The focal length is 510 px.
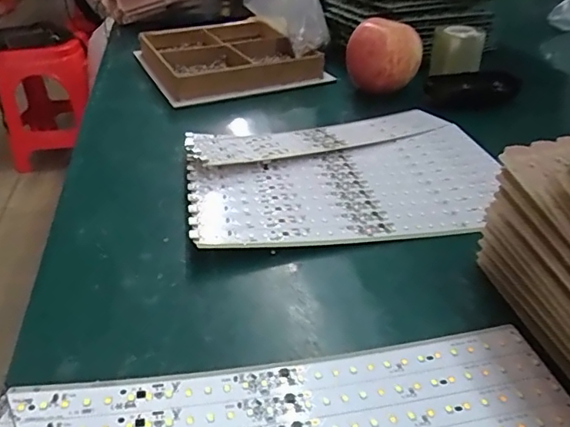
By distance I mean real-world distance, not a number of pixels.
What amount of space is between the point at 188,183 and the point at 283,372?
205 mm

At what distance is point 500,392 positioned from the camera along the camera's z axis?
0.877ft

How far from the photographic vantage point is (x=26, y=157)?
1.981 metres

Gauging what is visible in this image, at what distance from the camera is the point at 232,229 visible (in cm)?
37.9

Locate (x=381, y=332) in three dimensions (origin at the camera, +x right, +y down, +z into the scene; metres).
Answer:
(0.059, 0.073, 0.310)

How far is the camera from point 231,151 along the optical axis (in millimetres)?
466

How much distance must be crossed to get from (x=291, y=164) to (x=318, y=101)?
0.671 ft

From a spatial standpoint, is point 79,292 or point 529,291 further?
point 79,292

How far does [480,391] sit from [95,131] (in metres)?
0.456

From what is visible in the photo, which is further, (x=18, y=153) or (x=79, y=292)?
(x=18, y=153)

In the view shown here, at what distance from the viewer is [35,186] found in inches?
78.22

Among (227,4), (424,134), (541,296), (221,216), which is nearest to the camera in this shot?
(541,296)

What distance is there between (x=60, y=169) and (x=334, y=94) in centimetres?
163.0

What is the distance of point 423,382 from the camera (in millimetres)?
275

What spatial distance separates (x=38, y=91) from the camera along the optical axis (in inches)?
78.50

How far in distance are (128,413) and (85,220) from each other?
0.643 feet

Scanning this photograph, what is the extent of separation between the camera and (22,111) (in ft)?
6.684

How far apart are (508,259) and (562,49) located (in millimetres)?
640

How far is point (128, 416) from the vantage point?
0.827ft

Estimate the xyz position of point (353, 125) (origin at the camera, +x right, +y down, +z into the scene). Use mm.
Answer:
(73, -94, 549)

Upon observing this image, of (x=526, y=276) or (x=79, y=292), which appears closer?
(x=526, y=276)

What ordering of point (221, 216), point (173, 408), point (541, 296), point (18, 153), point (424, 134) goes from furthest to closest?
point (18, 153) → point (424, 134) → point (221, 216) → point (541, 296) → point (173, 408)

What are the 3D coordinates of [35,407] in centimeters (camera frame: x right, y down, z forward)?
(-12.2, 9.5, 24.9)
